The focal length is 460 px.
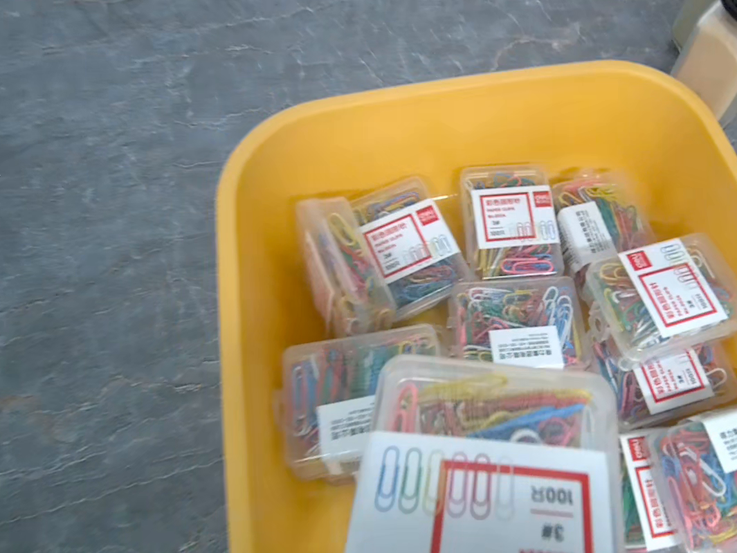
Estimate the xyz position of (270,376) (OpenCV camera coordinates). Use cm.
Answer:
(-3.8, 4.0, 21.0)

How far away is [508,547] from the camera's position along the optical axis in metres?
0.07

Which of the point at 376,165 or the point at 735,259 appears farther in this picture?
the point at 376,165

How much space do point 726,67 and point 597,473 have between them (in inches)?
10.47

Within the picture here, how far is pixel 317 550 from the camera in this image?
203 millimetres

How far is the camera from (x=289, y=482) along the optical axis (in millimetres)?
198

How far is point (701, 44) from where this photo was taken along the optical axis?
9.30 inches

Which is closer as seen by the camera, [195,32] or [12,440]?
[12,440]

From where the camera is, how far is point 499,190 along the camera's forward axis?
0.26 m

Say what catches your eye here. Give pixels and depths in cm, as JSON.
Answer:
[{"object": "yellow storage box", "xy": [466, 109], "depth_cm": 25.1}]

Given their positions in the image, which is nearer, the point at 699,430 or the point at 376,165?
the point at 699,430

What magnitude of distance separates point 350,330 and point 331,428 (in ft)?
0.14

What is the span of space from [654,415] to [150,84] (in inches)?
14.80

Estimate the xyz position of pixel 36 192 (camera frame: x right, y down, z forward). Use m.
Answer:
(-0.190, -0.044, 0.340)

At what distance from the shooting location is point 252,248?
23.0 centimetres

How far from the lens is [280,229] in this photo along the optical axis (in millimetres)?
253

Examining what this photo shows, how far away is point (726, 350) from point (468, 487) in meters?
0.22

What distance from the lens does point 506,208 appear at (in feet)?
0.84
